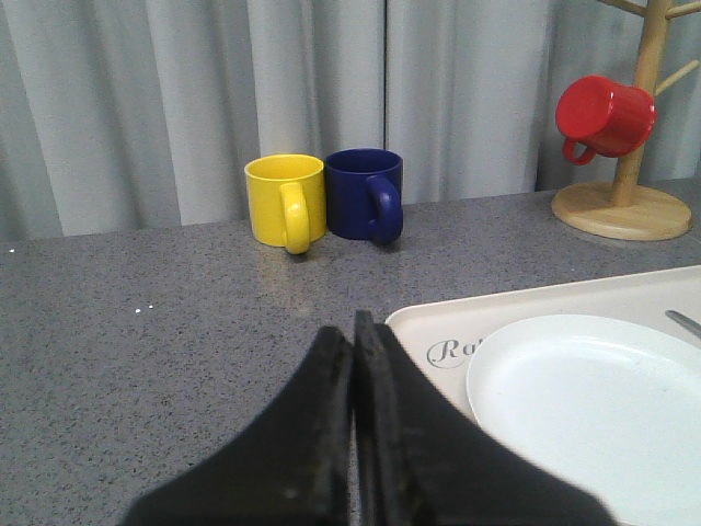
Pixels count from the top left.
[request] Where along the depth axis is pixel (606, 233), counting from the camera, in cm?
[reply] 59.1 centimetres.
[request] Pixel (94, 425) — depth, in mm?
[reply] 370 millimetres.
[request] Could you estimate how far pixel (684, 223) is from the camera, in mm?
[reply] 592 millimetres.
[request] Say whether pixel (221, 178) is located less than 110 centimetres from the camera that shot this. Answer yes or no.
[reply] Yes.
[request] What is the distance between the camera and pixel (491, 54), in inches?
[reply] 24.9 inches.
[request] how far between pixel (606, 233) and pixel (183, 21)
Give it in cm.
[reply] 50.6 centimetres.
